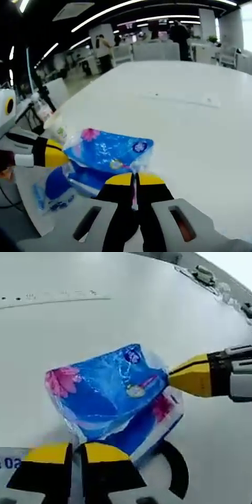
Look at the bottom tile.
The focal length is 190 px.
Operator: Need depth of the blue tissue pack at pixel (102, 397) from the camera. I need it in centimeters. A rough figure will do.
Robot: roughly 15 centimeters
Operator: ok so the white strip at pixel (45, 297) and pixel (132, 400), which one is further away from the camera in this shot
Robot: the white strip at pixel (45, 297)
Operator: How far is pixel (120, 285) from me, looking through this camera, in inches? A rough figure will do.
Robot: roughly 21 inches
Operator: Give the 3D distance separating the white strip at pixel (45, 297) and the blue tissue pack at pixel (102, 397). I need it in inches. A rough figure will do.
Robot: roughly 13 inches
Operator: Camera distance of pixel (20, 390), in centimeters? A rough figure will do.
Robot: roughly 21 centimeters
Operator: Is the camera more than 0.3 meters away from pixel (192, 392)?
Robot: no
